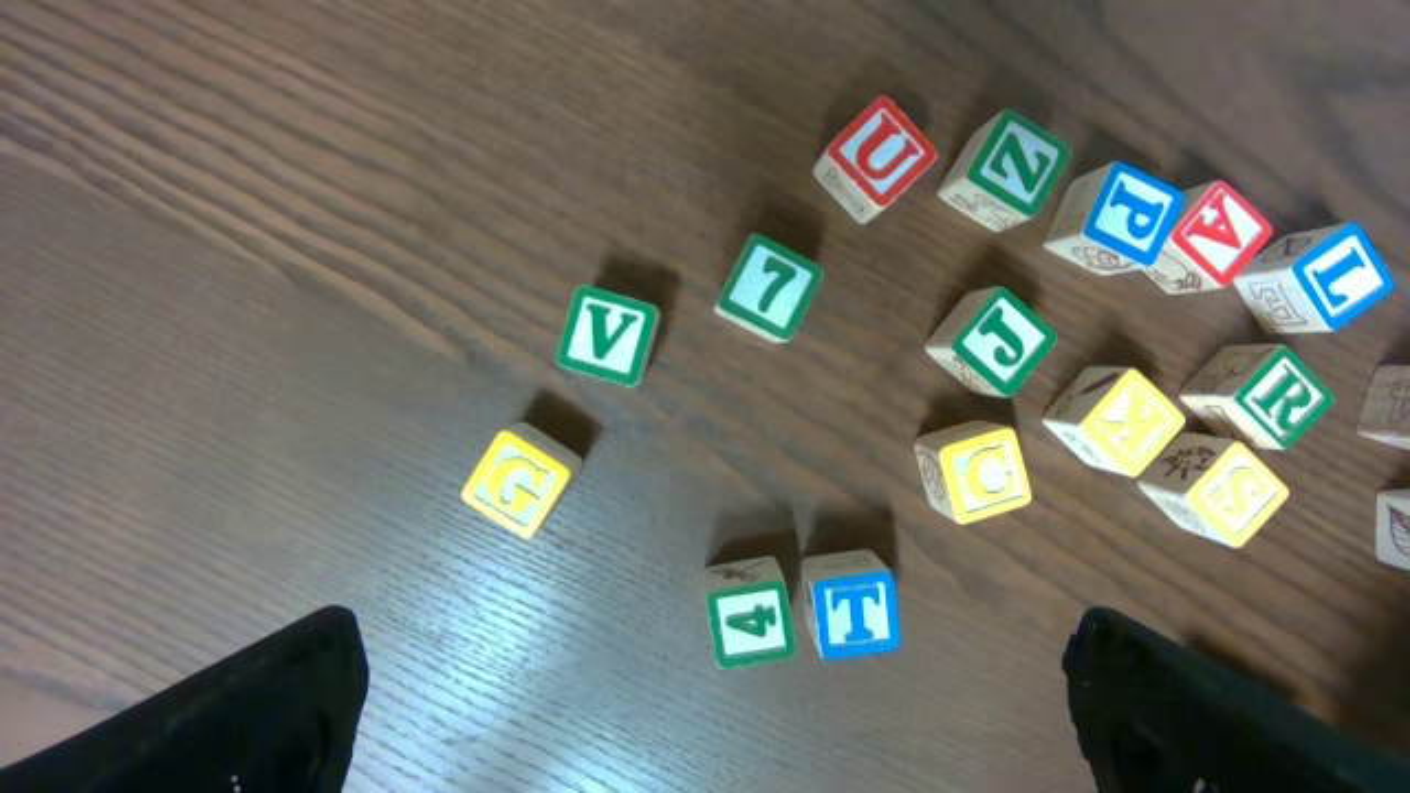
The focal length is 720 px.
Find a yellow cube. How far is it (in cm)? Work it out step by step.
Position in the image: (525, 470)
Edge pixels: (493, 518), (547, 437)
Size in the image = sqrt((547 - 493)^2 + (518 - 437)^2) = 97 px
Physical size ≈ 3.4 cm
Distance = focal length * physical size / size in the image = 720 * 3.4 / 97 = 25.2 cm
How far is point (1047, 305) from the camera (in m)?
0.289
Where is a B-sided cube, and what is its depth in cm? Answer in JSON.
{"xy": [992, 342], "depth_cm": 25.9}
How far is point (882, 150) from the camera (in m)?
0.255
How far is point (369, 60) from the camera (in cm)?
27.6
